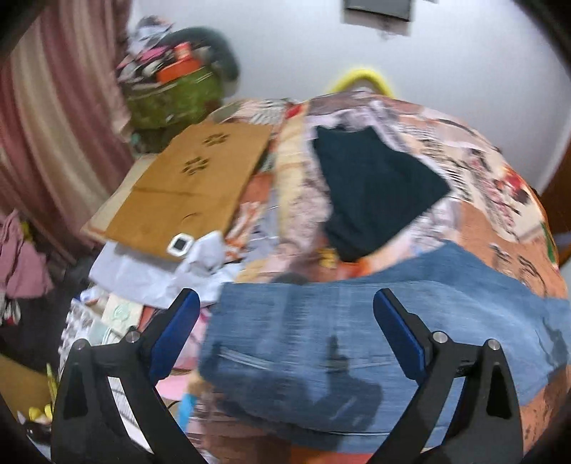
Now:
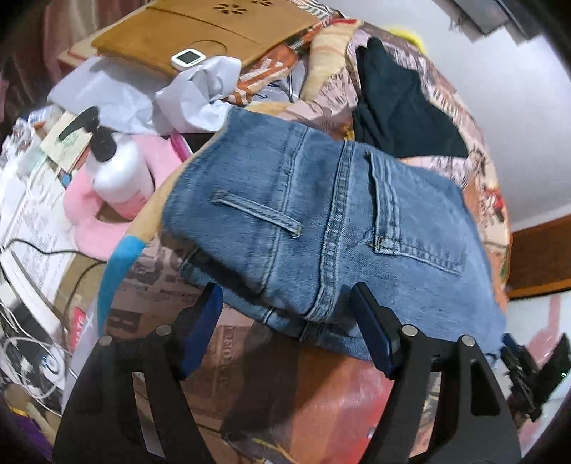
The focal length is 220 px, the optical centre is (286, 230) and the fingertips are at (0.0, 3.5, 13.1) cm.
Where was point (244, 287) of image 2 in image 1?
[251, 415]
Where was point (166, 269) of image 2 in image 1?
[212, 409]
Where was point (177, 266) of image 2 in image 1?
[217, 407]
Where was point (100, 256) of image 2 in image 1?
[177, 399]
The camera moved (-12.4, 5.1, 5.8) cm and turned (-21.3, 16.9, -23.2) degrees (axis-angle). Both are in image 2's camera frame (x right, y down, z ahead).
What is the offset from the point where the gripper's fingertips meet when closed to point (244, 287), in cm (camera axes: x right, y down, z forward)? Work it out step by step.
Match in image 1: (251, 415)
Lens distortion: too large to triangulate
Depth by eye: about 13.7 cm
Right of the camera: about -2.7 cm
Down from the camera: about 3.7 cm
Offset = (right, down, depth) - fingertips = (-2.7, 3.7, 13.7) - (0.0, 3.5, 13.1) = (-2.7, 0.2, 0.6) cm
Would the fingertips close on that exact spot? maybe
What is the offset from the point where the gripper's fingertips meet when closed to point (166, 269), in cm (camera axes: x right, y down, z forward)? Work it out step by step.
Match in image 1: (212, 409)
Lens distortion: too large to triangulate
Depth by eye: about 14.3 cm
Right of the camera: about -8.9 cm
Down from the camera: about 2.8 cm
Offset = (right, down, depth) - fingertips = (-8.9, 2.8, 14.3) - (0.0, 3.5, 13.1) = (-8.9, -0.7, 1.2) cm
Would the fingertips close on that exact spot? no
